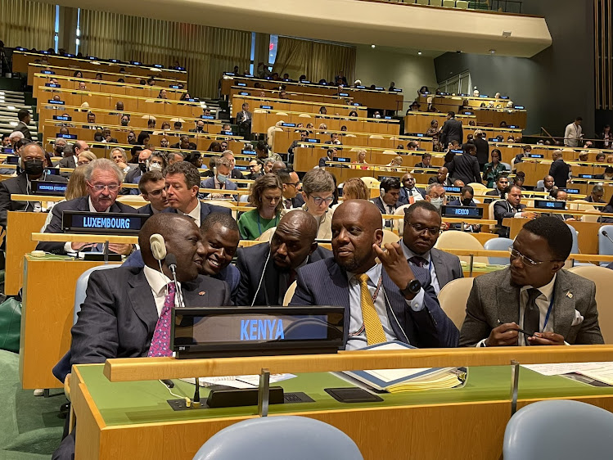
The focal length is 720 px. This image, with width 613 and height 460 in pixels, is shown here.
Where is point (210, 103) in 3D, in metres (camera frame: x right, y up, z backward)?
(-3.00, 3.96, -22.47)

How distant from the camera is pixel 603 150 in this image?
17902mm

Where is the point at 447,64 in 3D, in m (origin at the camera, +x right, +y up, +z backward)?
(5.42, 6.38, -27.62)

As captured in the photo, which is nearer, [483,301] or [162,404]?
[162,404]

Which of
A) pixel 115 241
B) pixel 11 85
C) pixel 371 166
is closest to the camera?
pixel 115 241

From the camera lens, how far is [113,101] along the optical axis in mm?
17049

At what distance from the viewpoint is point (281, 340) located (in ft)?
5.18

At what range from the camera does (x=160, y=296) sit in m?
2.47

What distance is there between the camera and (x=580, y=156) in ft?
53.8

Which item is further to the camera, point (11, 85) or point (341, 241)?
point (11, 85)

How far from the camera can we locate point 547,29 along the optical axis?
70.0ft

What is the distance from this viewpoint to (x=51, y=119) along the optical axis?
46.6ft

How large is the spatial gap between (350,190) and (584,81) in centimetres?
1665

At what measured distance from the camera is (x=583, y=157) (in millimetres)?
16356

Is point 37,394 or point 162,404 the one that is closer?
point 162,404

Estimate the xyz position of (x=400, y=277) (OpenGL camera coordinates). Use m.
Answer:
(0.31, -0.16, -2.40)

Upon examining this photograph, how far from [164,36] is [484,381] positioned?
25.6 m

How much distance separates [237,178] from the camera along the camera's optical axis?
1084 centimetres

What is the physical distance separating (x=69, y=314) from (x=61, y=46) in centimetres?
2306

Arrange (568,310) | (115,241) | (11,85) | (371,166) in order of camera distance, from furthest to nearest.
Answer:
(11,85) > (371,166) > (115,241) > (568,310)

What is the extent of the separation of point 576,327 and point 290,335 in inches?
57.2

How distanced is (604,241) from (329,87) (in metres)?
16.5

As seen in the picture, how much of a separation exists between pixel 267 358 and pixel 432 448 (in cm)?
51
